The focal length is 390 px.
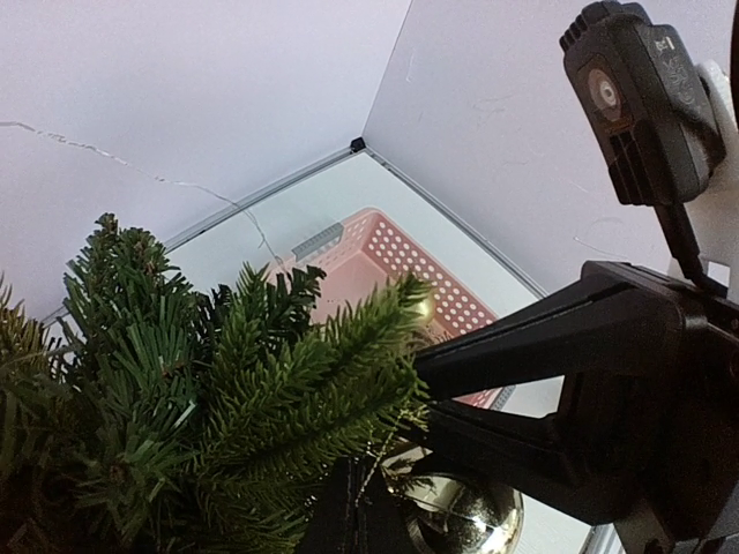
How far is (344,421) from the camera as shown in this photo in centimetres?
9.9

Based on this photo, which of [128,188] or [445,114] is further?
[445,114]

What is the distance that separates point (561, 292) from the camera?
101 mm

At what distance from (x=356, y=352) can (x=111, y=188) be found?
0.41 metres

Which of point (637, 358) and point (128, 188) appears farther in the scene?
point (128, 188)

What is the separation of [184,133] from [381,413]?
436 millimetres

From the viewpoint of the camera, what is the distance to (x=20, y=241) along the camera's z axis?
1.025 feet

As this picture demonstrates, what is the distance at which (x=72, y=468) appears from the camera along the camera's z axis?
3.41 inches

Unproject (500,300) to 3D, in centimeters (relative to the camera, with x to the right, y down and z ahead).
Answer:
(23.1, 4.9, 61.2)

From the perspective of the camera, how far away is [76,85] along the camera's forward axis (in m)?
0.27

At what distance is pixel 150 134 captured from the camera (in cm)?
38.1

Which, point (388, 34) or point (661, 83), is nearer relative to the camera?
point (661, 83)

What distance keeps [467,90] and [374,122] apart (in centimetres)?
21.4

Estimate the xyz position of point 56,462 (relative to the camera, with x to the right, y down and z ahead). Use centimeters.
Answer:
(-9.2, 5.8, 8.5)

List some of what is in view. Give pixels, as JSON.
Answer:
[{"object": "shiny gold-silver bauble", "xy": [462, 521]}]

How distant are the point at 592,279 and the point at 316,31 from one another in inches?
19.69

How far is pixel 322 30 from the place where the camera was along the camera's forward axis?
0.47 metres

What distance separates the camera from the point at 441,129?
649 mm
